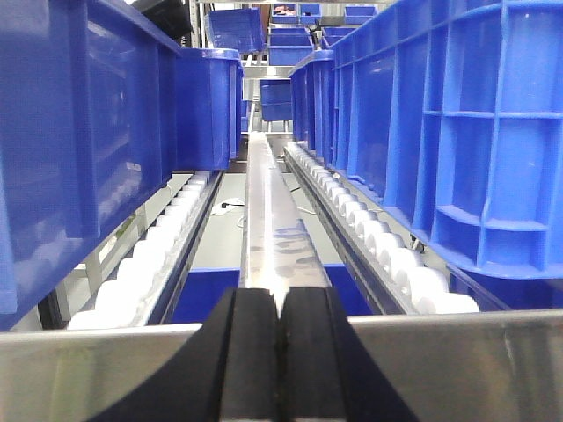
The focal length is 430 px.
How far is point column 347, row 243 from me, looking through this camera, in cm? Approximately 38.8 cm.
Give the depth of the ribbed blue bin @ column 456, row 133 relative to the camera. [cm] Roughly 24.8 cm from the viewpoint.
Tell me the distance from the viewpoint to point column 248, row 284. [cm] Around 24.0 cm.
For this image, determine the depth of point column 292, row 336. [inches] Somewhere near 3.2 in.
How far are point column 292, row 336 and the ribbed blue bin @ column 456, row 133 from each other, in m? That's roughly 0.204 m.
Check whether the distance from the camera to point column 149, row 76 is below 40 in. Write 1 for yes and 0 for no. 1
